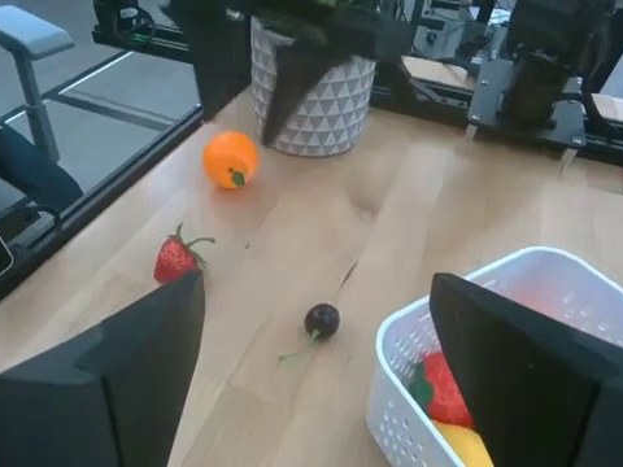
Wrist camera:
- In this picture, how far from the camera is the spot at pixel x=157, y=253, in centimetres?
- Approx. 35.0 centimetres.
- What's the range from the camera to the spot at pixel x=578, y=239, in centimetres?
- Approx. 41.0 centimetres.
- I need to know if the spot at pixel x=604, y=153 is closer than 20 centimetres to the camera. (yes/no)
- No.
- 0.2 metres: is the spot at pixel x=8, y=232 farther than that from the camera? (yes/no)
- Yes.
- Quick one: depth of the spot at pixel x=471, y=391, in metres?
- Approx. 0.093 metres.
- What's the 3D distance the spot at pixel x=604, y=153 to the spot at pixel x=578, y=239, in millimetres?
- Approx. 159 millimetres.
